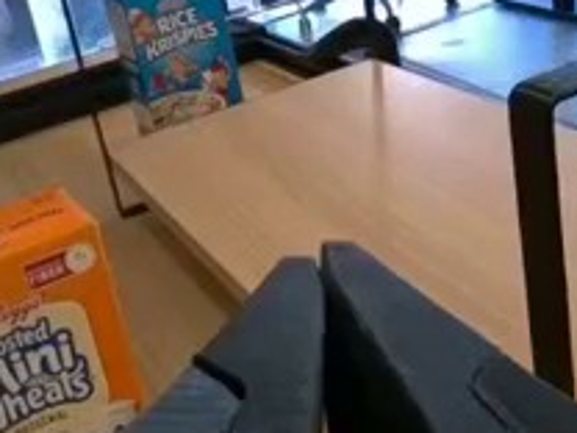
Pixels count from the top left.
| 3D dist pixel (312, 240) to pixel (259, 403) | 13.6 in |
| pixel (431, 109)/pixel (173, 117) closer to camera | Pixel (431, 109) |
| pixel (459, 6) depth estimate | 147.3 in |
